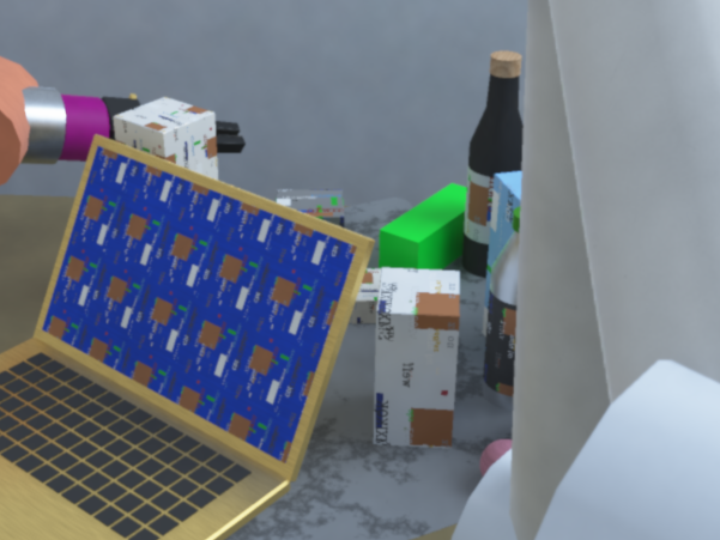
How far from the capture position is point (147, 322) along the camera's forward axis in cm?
96.3

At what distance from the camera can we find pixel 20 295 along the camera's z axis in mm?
1130

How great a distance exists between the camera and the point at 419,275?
912 mm

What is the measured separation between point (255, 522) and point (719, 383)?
63.6 centimetres

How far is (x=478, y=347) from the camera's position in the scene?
41.54 inches

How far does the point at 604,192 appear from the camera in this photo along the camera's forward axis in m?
0.308

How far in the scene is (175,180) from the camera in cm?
96.1

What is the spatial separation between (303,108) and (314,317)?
75.2 cm

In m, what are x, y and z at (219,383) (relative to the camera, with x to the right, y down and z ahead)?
(-0.114, 0.093, 0.913)

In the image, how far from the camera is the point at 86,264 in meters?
1.011

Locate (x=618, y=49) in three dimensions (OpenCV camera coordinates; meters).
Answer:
(0.075, -0.064, 0.326)

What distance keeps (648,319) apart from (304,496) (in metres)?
0.628

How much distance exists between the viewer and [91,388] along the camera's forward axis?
38.11 inches

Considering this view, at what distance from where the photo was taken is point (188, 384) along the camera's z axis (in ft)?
3.056

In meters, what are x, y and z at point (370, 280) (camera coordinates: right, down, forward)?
(0.011, 0.011, 1.109)
